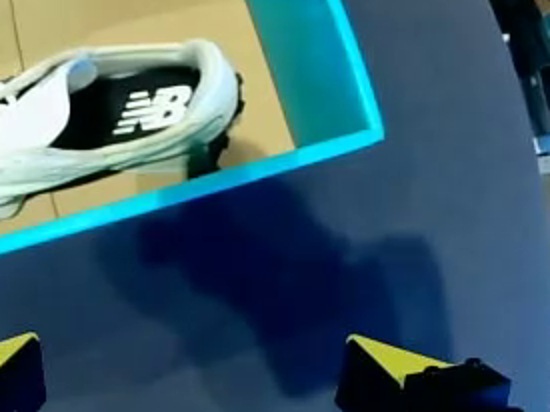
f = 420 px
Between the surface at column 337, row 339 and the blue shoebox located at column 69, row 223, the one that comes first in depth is the blue shoebox located at column 69, row 223.
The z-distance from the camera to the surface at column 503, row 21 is 1126 millimetres.
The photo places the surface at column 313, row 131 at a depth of 319 millimetres.
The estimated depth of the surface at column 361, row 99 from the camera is 236 millimetres.
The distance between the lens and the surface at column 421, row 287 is 406 millimetres.
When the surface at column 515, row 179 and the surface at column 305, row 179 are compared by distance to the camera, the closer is the surface at column 305, row 179.
